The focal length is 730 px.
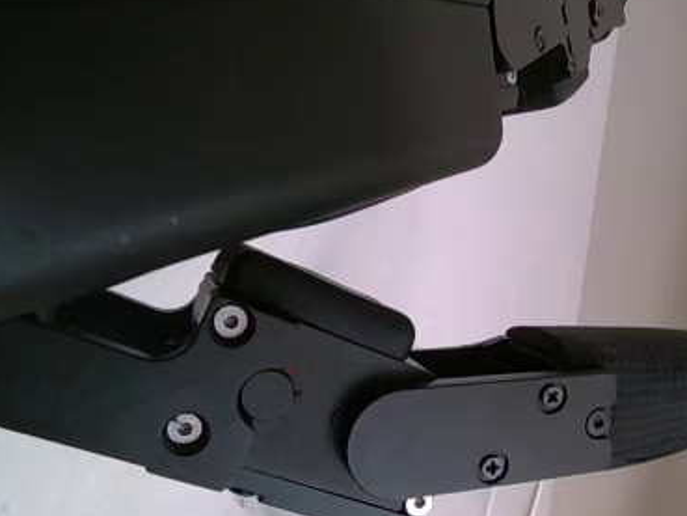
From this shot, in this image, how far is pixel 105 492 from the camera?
24.2 cm

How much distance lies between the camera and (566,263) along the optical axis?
57.7 cm

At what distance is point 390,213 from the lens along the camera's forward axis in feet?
1.206

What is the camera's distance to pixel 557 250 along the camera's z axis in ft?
1.818

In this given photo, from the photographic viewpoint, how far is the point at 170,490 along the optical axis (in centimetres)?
26.9
